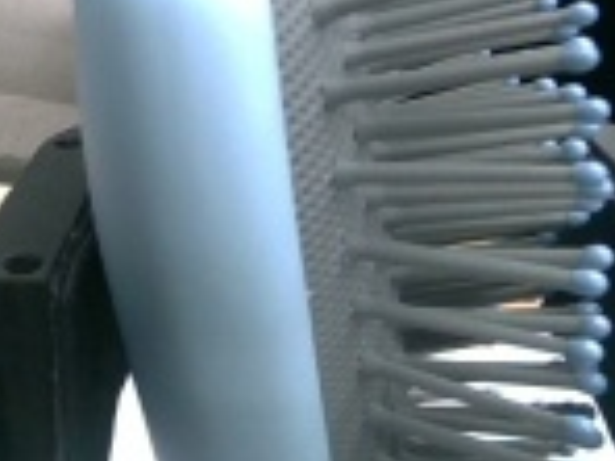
Looking at this photo, is the point at (27, 35) or the light blue hairbrush at (205, 263) farther from where the picture was taken? the point at (27, 35)
From where this photo was taken, how far away is the point at (226, 247) (centimeters)? 7.1 centimeters
Does the point at (234, 384) lie beyond 4 centimeters of the camera? (Y/N) Y
Range to the point at (189, 80) (centimeters)? 6.8 centimeters
Let me know the depth of the point at (226, 434). Give it in centimeters. 7.5 centimeters
What's the length of the vector from the light blue hairbrush at (205, 263) to the point at (226, 434) (centimeters)? 1.5 centimeters
Let me know the depth of the point at (64, 438). Give it in centimeters. 8.0 centimeters
